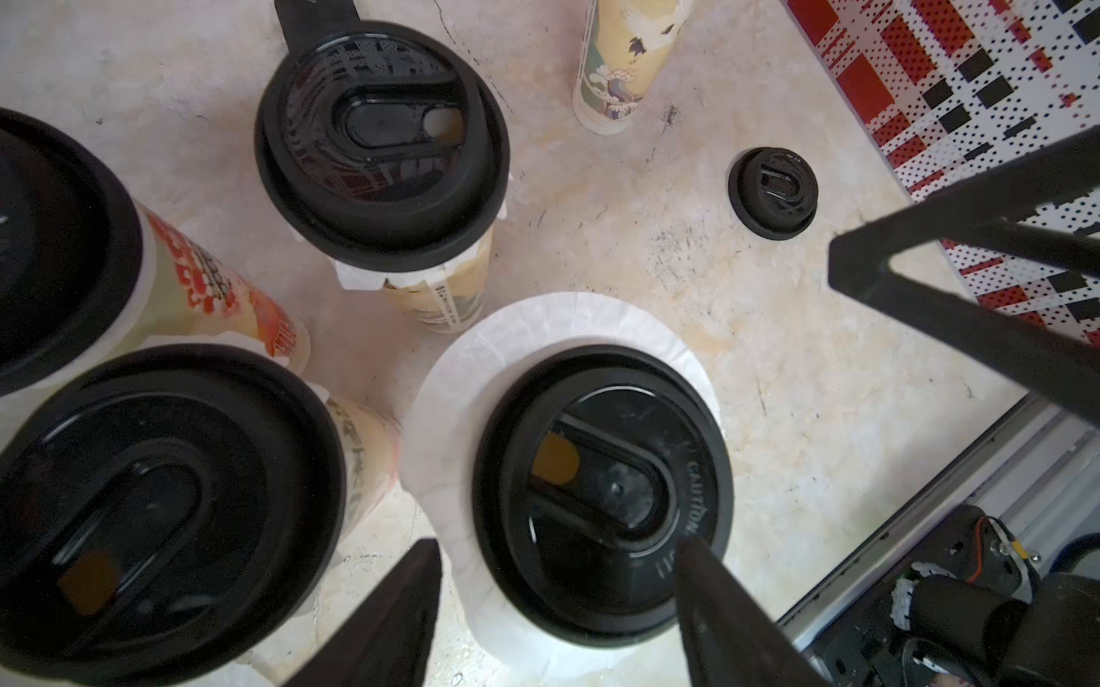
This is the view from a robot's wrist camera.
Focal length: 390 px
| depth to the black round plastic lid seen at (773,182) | 365 mm |
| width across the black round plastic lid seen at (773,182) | 85 mm |
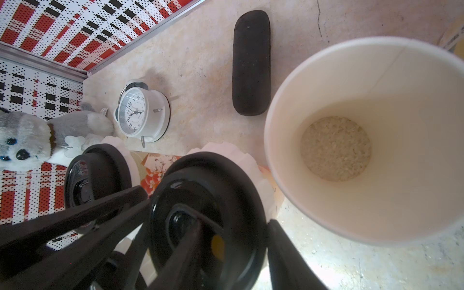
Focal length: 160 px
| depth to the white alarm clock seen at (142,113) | 354 mm |
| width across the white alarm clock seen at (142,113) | 128 mm |
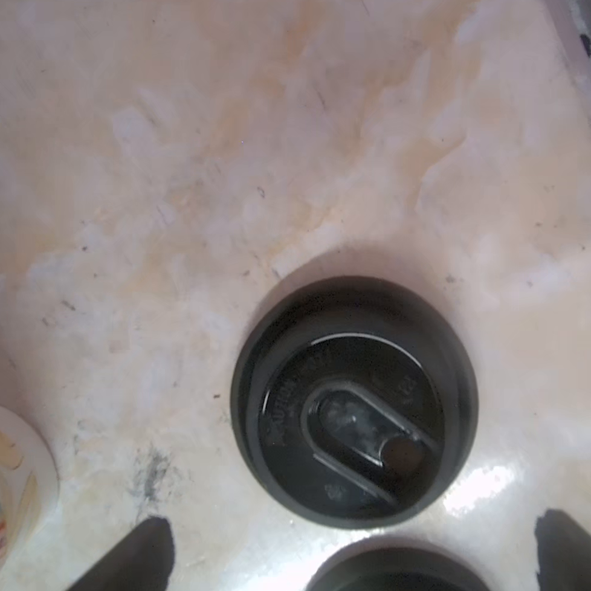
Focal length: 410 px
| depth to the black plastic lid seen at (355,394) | 137 mm |
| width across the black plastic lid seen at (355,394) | 84 mm |
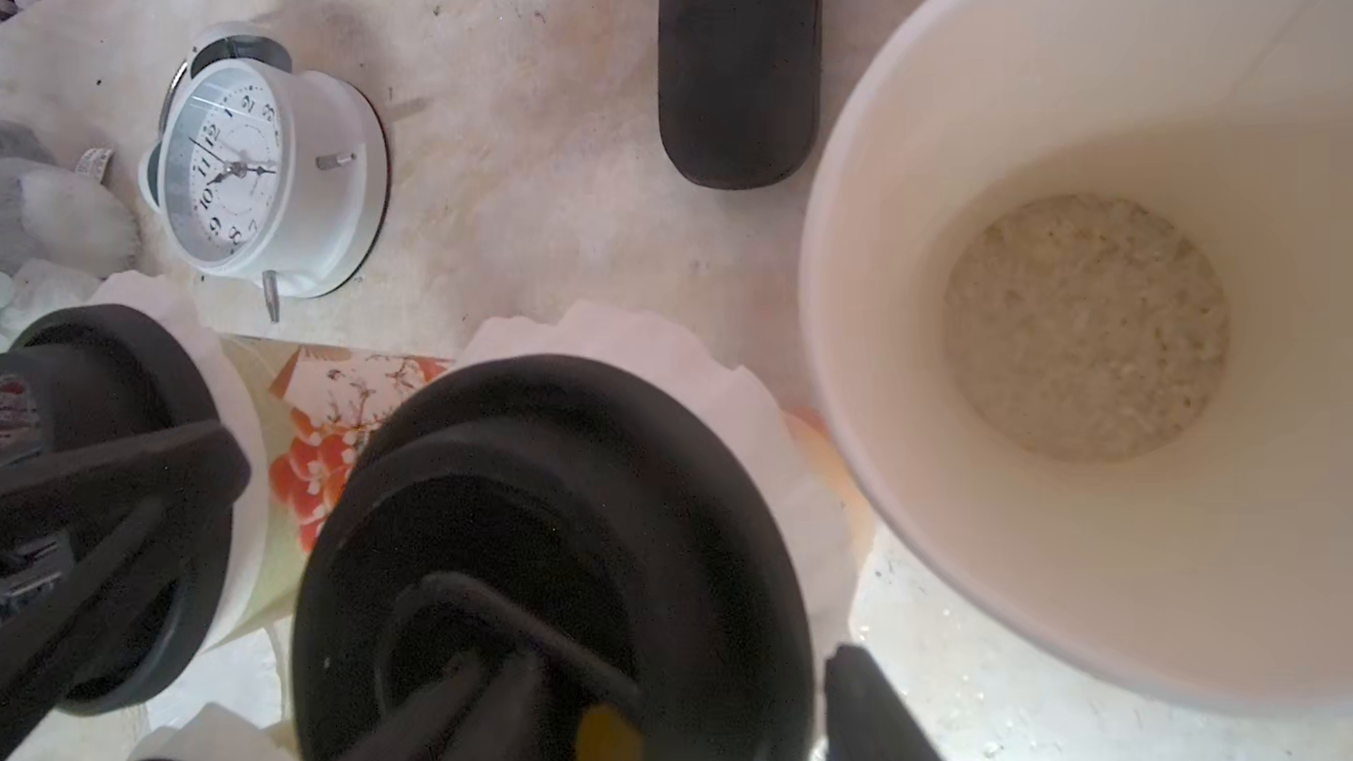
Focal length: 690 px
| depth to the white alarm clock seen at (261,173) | 347 mm |
